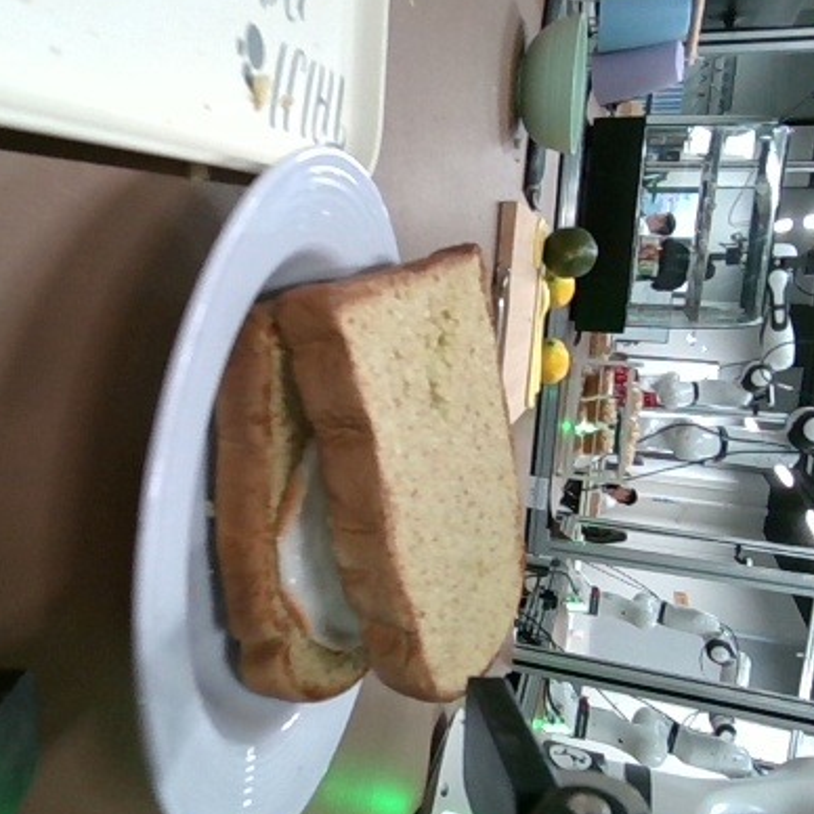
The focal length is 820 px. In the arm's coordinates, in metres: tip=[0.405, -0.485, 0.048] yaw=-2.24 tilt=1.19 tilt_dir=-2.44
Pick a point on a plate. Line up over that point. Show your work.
Plate: pixel (238, 756)
Going straight down, the gripper lands at: (153, 702)
Gap right in the image ~ 0.055 m
Gap up in the image ~ -0.057 m
Image right, in the arm's axes = (cos(yaw), sin(yaw)) = (cos(-2.24), sin(-2.24)) = (-0.620, -0.784)
Image up, in the arm's axes = (-sin(yaw), cos(yaw)) = (0.784, -0.620)
Move = gap right * image right + gap up * image up = 0.055 * (-0.620, -0.784) + (-0.057) * (0.784, -0.620) = (-0.079, -0.008) m
Goal = tip + move = (0.405, -0.485) + (-0.079, -0.008) = (0.326, -0.493) m
Distance to move = sqrt((-0.079)**2 + (-0.008)**2) = 0.079 m
Lined up already (within 0.02 m)? 0.079 >= 0.02, so no
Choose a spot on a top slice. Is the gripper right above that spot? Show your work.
Top slice: pixel (391, 345)
Going straight down, the gripper lands at: (153, 702)
Gap right in the image ~ 0.105 m
Gap up in the image ~ 0.059 m
Image right, in the arm's axes = (cos(yaw), sin(yaw)) = (cos(-2.24), sin(-2.24)) = (-0.620, -0.784)
Image up, in the arm's axes = (-sin(yaw), cos(yaw)) = (0.784, -0.620)
Move = gap right * image right + gap up * image up = 0.105 * (-0.620, -0.784) + 0.059 * (0.784, -0.620) = (-0.019, -0.119) m
Goal = tip + move = (0.405, -0.485) + (-0.019, -0.119) = (0.386, -0.604) m
Distance to move = sqrt((-0.019)**2 + (-0.119)**2) = 0.121 m
Lined up (within 0.02 m)? 0.121 >= 0.02, so no
